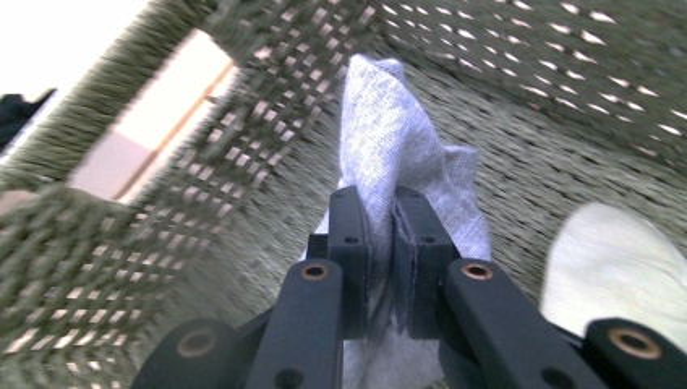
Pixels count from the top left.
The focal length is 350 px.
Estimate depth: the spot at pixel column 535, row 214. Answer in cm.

16.1 centimeters.

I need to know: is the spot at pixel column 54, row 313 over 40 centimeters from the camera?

Nope.

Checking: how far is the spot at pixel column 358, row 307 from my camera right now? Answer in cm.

7.9 centimeters.

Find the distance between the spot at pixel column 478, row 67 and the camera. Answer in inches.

7.4 inches.

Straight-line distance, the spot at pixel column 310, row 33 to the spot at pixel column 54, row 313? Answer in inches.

7.0 inches.

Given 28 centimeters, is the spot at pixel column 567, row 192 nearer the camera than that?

Yep.

